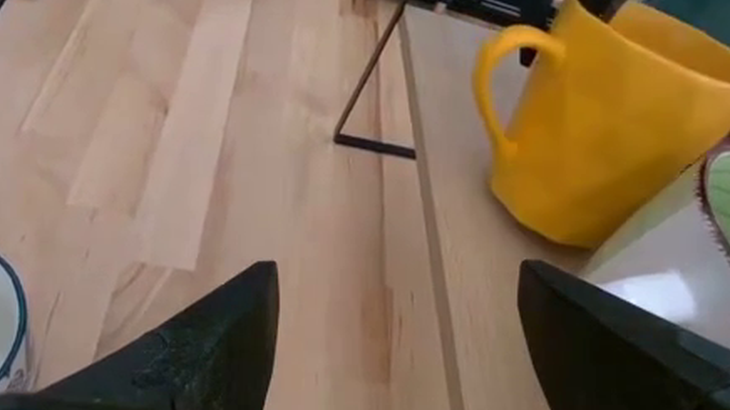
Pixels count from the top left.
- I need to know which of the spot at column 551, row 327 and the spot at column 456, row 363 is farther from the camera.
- The spot at column 456, row 363 is farther.
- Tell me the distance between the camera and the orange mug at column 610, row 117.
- The camera is 0.222 m from the orange mug at column 610, row 117.
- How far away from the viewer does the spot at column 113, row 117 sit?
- About 0.413 m.
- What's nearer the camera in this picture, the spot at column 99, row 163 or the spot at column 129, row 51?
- The nearer one is the spot at column 99, row 163.
